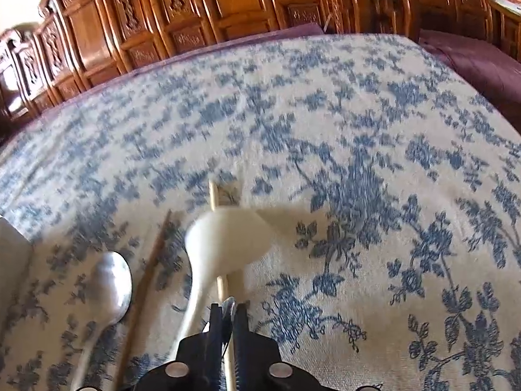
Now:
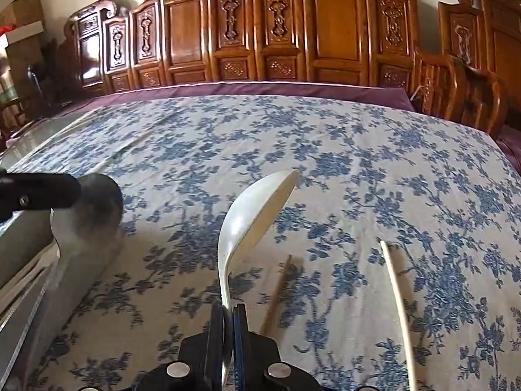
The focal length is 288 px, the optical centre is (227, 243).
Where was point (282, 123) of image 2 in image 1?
[172, 89]
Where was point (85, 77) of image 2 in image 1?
[11, 109]
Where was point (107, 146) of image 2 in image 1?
[24, 169]
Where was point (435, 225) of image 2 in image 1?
[336, 133]
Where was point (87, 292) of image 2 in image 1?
[8, 308]
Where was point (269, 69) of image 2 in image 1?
[178, 44]
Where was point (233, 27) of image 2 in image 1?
[133, 16]
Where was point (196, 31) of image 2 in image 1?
[99, 31]
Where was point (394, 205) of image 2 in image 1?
[284, 127]
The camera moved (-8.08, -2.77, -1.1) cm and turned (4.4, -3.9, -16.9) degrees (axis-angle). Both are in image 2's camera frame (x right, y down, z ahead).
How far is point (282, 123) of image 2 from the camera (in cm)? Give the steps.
Match in image 1: (172, 89)
Lens distortion: too large to triangulate
Estimated depth ≈ 44.7 cm
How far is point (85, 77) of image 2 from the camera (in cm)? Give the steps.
Match in image 1: (11, 109)
Lens distortion: too large to triangulate
Estimated depth ≈ 146.9 cm
